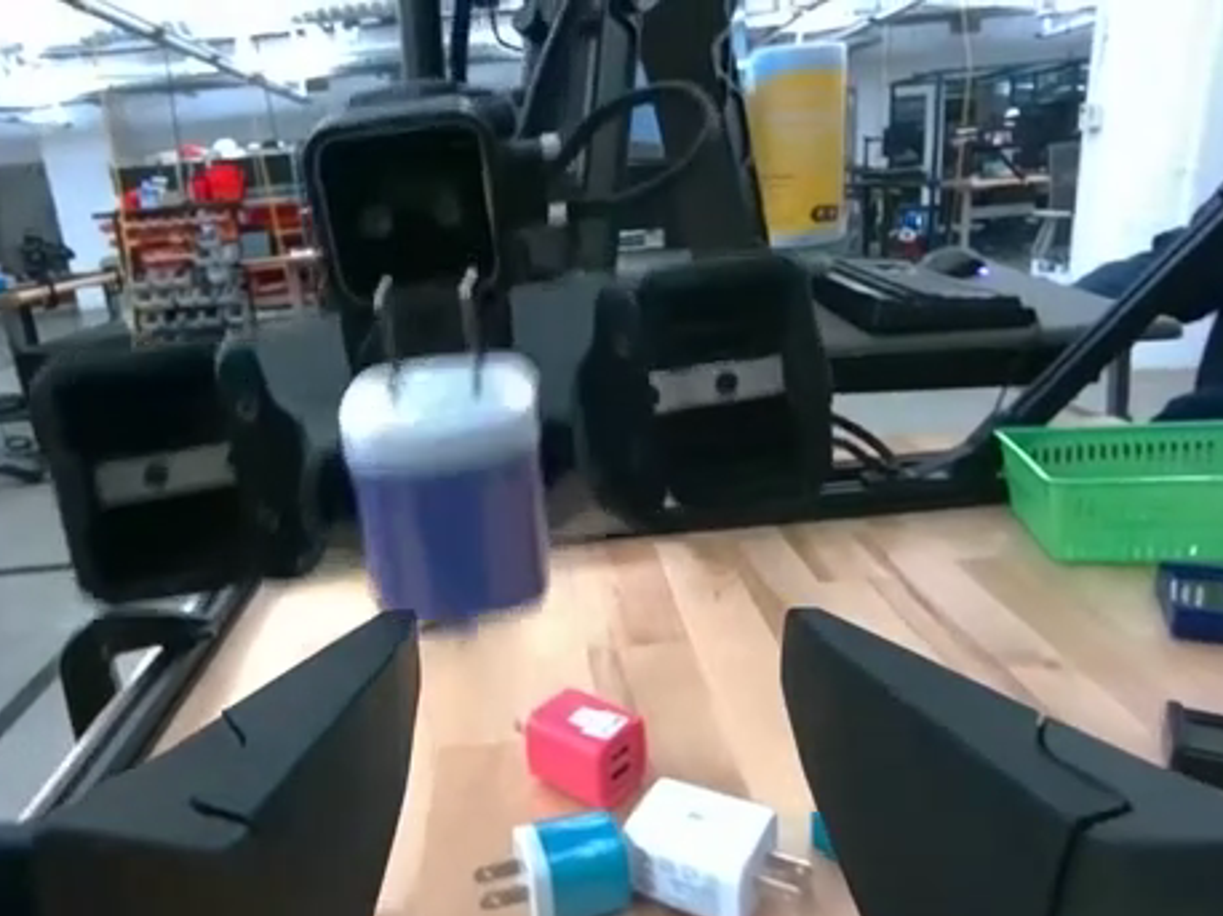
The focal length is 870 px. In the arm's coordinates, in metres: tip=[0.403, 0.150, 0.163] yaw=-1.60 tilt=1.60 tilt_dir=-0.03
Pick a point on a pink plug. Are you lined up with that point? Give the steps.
Pink plug: at (583, 749)
Where the gripper would land if it went straight down: below the image
Error right in the image ≈ -0.007 m
Error up in the image ≈ 0.192 m
Image right, in the arm's axes = (cos(yaw), sin(yaw)) = (cos(-1.60), sin(-1.60)) = (-0.029, -1.000)
Image up, in the arm's axes = (-sin(yaw), cos(yaw)) = (1.000, -0.029)
Move = error right * image right + error up * image up = -0.007 * (-0.029, -1.000) + 0.192 * (1.000, -0.029) = (0.192, 0.001) m
Target = tip + move = (0.403, 0.150) + (0.192, 0.001) = (0.595, 0.151) m
Distance to move = sqrt(0.192^2 + 0.001^2) = 0.192 m
Lined up (within 0.02 m)? 0.192 >= 0.02, so no
